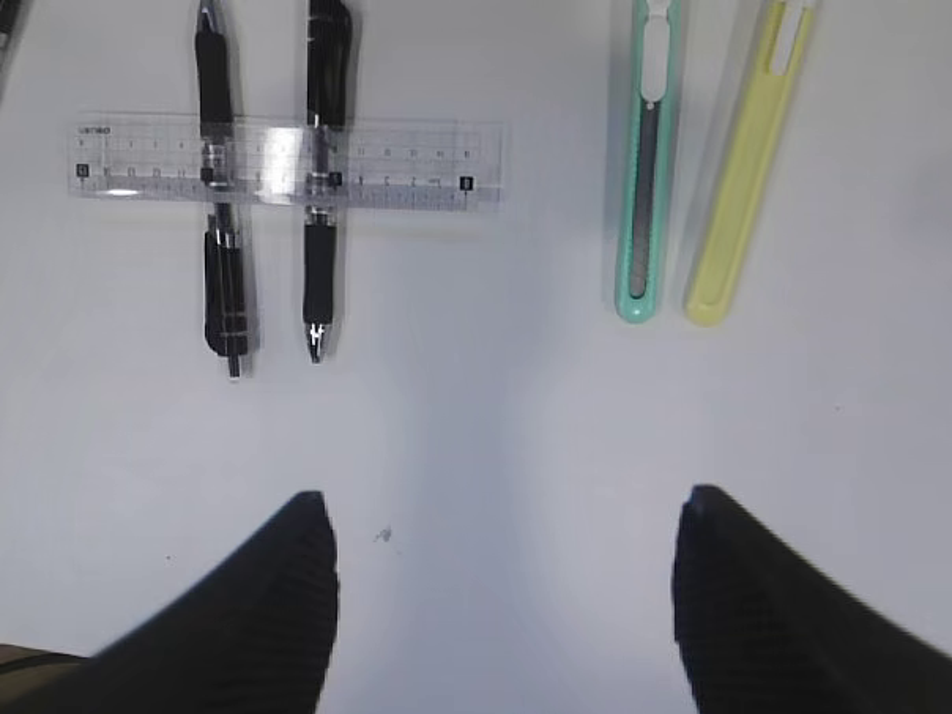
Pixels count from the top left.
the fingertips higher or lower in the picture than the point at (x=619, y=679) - Higher.
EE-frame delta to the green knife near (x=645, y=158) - 0.057 metres to the right, then 0.019 metres up, then 0.186 metres forward.
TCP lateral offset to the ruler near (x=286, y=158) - 0.078 metres to the left.
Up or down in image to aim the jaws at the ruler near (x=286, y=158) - Up.
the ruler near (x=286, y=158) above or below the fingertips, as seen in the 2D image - Above.
